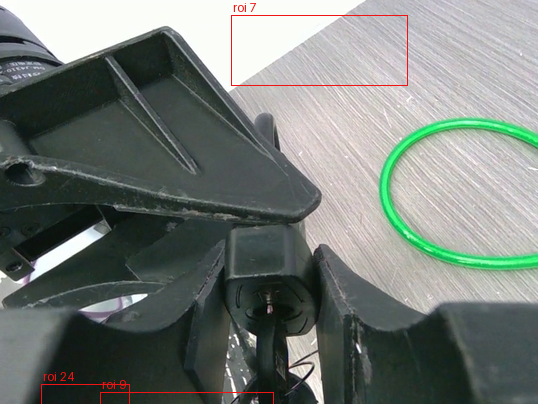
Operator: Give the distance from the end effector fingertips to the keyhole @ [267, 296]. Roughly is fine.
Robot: approximately 0.04 m
